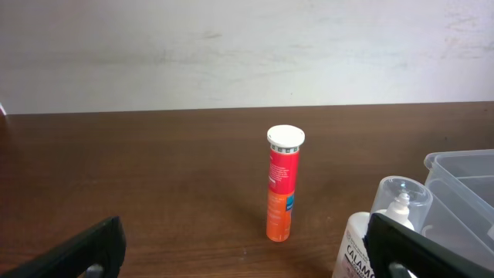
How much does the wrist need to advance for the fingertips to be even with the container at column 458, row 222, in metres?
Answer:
Around 0.109m to go.
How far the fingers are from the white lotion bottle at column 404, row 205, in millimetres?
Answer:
Approximately 132mm.
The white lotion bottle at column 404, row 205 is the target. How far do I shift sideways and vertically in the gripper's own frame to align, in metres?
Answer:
Go 0.108m to the right and 0.043m down.
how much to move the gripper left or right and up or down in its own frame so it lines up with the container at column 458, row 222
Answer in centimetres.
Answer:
You'd move 20.4cm to the right and 10.5cm down.
